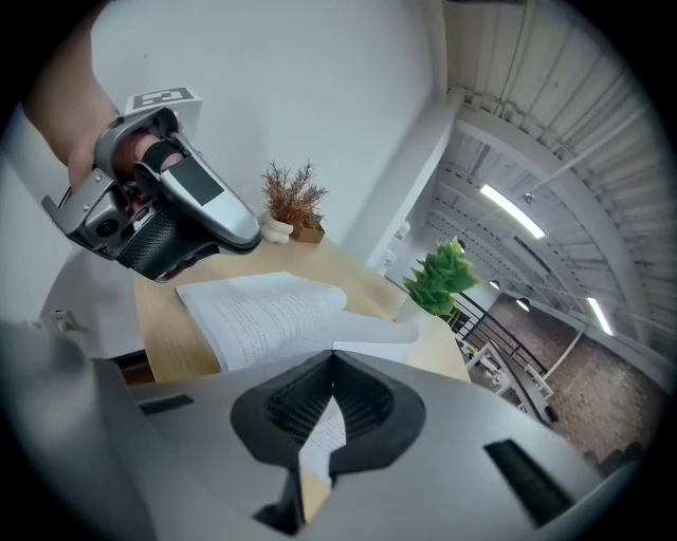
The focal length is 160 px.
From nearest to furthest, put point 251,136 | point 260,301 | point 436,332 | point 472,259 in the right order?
point 260,301
point 251,136
point 436,332
point 472,259

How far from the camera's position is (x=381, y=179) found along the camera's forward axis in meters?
1.29

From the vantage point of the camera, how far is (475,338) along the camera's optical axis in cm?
299.8

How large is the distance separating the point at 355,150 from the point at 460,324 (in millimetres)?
4167

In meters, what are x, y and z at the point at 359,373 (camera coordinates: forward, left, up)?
(0.079, -0.013, -0.055)

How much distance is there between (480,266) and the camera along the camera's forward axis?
4.09 m

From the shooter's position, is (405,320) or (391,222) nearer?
(405,320)

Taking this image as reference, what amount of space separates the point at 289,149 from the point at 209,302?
655 millimetres

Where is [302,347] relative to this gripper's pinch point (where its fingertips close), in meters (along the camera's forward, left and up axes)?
(0.111, 0.042, -0.054)

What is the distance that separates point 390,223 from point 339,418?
1.49m

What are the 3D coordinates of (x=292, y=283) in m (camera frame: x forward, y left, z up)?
(0.340, 0.094, -0.023)

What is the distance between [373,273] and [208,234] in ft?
2.79

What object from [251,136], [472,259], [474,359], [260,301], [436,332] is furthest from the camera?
[472,259]

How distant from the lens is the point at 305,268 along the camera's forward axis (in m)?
0.49

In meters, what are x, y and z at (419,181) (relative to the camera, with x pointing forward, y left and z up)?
(1.316, -0.804, 0.885)

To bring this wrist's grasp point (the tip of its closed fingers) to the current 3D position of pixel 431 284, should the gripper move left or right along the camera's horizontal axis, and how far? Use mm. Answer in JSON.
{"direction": "right", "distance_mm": 271}

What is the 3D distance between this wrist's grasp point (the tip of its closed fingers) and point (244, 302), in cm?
14.4

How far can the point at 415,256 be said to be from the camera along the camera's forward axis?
527.6 cm

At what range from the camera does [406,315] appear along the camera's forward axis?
44.0 centimetres

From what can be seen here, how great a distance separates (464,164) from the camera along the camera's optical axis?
207.9 centimetres

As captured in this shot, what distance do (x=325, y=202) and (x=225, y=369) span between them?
0.97 m

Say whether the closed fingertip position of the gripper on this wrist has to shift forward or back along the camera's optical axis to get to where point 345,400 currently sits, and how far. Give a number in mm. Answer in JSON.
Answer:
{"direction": "back", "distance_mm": 18}

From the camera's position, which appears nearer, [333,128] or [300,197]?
[300,197]

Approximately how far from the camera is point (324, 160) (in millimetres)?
709

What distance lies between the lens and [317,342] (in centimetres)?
24.1

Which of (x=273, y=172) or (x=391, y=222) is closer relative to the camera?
(x=273, y=172)

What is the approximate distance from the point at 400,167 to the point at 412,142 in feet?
0.96
